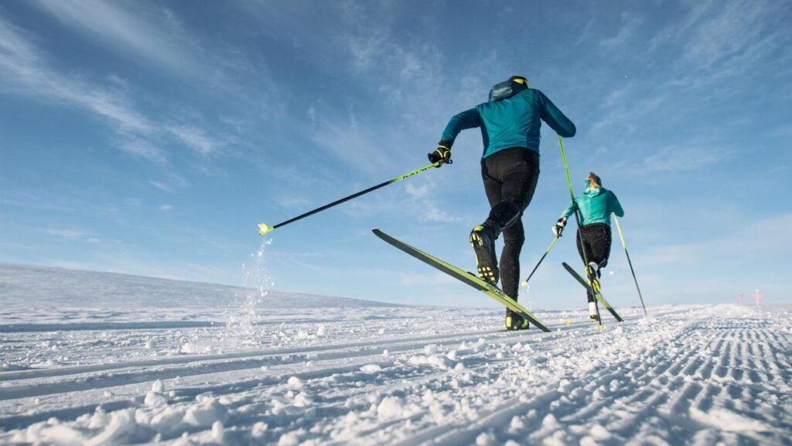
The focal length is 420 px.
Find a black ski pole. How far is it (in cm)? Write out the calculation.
Location: (349, 197)
Endpoints: (260, 231), (442, 162)
Span in the image = sqrt((442 - 260)^2 + (231 - 162)^2) = 195 px
Real span: about 121.7 cm
Distance = focal length * real span / span in the image = 420 * 121.7 / 195 = 262.1 cm
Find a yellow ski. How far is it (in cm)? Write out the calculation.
Location: (465, 279)
Endpoints: (373, 229), (549, 329)
Span in the image = sqrt((549 - 373)^2 + (329 - 229)^2) = 202 px
Real span: about 114.1 cm
Distance = focal length * real span / span in the image = 420 * 114.1 / 202 = 237.2 cm
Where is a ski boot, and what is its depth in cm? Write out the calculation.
Location: (485, 252)
Endpoints: (480, 224), (493, 284)
Span in the image = sqrt((493 - 480)^2 + (284 - 224)^2) = 61 px
Real span: about 30.5 cm
Distance = focal length * real span / span in the image = 420 * 30.5 / 61 = 210.0 cm
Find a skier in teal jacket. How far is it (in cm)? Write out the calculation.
Location: (504, 173)
Endpoints: (506, 326), (512, 76)
Span in the image = sqrt((512 - 506)^2 + (326 - 76)^2) = 250 px
Real span: about 154.0 cm
Distance = focal length * real span / span in the image = 420 * 154.0 / 250 = 258.7 cm
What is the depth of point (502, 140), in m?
2.59
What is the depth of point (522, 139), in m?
2.53
